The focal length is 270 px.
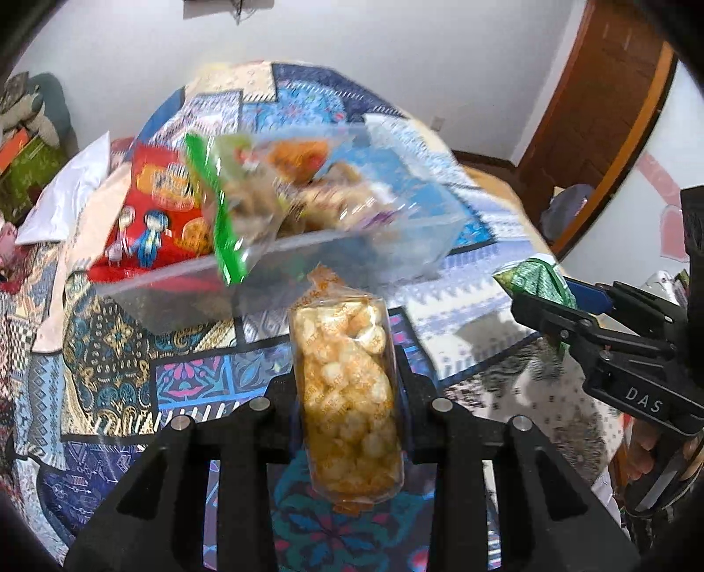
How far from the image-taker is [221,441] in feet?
0.208

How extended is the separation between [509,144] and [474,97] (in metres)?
0.636

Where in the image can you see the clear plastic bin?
[396, 251]

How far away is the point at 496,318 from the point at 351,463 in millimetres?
200

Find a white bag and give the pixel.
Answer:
(74, 194)

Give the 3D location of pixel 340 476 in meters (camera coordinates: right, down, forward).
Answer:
(-0.004, 0.065, 0.074)

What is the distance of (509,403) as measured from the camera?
0.176 meters

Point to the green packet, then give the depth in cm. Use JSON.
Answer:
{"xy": [537, 282], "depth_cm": 13.5}

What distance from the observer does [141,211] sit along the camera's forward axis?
0.439 ft

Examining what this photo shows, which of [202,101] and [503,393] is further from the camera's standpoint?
[202,101]

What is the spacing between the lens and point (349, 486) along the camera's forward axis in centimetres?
7.3

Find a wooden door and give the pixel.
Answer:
(603, 110)

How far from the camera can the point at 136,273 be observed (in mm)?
134

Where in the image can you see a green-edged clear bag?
[219,211]

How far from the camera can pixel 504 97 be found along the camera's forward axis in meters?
1.314

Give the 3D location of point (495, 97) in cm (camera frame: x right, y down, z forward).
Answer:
(96.5, -126.3, 131.0)

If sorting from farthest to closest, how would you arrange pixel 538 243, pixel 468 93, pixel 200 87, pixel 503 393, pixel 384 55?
pixel 468 93, pixel 384 55, pixel 200 87, pixel 538 243, pixel 503 393

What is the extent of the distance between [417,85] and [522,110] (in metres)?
0.939

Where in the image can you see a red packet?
[153,220]

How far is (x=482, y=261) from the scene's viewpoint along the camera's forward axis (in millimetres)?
265

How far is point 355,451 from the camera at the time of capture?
7.6 cm

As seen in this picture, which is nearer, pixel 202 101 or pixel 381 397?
pixel 381 397

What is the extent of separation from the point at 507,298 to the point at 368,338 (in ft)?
0.696
